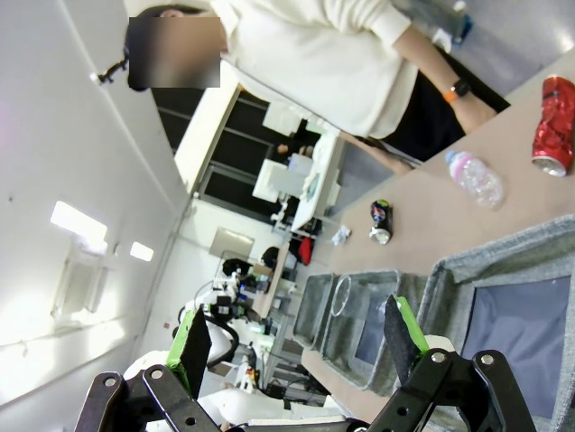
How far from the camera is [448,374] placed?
87 mm

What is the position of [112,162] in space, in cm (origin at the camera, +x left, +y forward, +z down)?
(166.3, 283.4, -51.8)

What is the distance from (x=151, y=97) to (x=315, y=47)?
3036 millimetres

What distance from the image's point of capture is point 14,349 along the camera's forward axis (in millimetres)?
1694

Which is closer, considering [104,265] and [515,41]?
[515,41]

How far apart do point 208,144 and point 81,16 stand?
5.150m

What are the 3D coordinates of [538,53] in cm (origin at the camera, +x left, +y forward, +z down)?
(-140.1, 129.5, -91.4)

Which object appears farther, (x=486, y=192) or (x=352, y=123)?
(x=352, y=123)

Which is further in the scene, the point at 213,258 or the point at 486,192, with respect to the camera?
the point at 213,258

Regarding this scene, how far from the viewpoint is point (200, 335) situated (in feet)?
0.432

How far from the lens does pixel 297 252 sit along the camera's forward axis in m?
5.506

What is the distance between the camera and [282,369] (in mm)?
2466

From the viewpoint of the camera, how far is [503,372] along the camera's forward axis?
7.7cm

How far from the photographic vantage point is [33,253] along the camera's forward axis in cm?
190.0

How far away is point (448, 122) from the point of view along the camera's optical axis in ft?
2.340

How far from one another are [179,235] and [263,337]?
4.219 m

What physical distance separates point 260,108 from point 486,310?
725.3 cm
